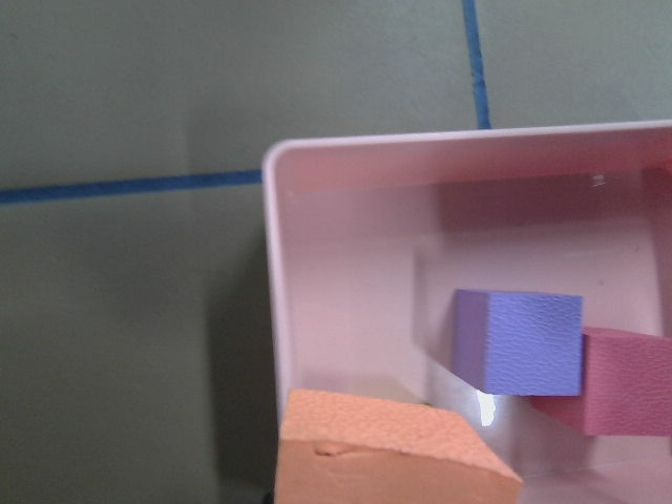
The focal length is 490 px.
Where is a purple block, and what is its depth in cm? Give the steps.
Position in the image: (517, 340)
Edge pixels: (454, 341), (582, 345)
Size in the image = √((582 − 454)² + (345 − 341)²) = 128 px
Actual size ≈ 8.2 cm
Distance from the camera = focal length × actual size ÷ size in the image = 490 × 8.2 ÷ 128 = 31.4 cm
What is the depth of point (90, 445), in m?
0.326
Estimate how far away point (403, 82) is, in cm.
36.1
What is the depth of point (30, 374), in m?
0.323
